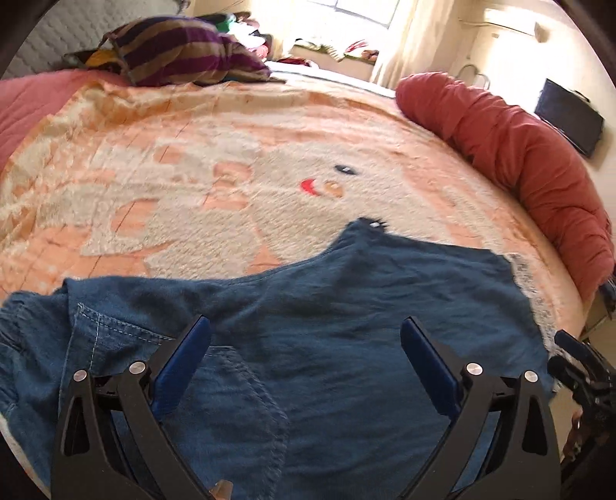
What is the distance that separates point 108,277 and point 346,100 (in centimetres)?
71.4

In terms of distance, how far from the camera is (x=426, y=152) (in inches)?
19.46

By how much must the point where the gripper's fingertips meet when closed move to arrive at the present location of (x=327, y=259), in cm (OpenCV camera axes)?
(1.6, -3.0, 3.7)

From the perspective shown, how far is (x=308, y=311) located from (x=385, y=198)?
206 mm

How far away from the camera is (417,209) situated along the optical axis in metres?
0.29

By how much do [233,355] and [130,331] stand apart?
0.06 meters

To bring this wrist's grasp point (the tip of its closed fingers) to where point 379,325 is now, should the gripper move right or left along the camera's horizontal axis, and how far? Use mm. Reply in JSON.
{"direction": "right", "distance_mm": 49}

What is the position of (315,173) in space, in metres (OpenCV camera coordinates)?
(0.012, -0.101, 0.287)

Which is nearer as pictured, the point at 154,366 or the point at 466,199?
the point at 154,366

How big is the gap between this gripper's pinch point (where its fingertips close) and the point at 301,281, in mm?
23

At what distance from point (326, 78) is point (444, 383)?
1.34 meters

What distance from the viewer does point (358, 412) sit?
0.10 m

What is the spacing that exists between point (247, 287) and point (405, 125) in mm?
725

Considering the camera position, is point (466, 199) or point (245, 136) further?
point (466, 199)

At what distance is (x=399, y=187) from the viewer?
0.32 m

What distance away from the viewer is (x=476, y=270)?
0.20m

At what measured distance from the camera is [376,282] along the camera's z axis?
0.17m

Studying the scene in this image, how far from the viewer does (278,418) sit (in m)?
0.10

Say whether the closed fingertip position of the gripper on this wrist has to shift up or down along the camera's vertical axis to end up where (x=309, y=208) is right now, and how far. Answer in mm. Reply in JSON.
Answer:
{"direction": "up", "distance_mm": 80}

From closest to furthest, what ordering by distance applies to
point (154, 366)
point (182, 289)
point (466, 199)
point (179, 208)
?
point (154, 366)
point (182, 289)
point (179, 208)
point (466, 199)

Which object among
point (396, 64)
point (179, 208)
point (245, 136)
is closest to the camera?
point (179, 208)

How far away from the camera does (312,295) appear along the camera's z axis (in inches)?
5.60

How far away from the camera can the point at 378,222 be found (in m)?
0.24

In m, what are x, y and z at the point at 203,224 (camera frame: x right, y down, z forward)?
(-0.089, -0.025, 0.191)

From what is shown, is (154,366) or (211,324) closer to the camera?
(154,366)

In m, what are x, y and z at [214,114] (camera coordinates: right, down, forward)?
(-0.173, -0.263, 0.369)

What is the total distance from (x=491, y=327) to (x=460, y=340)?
0.05m
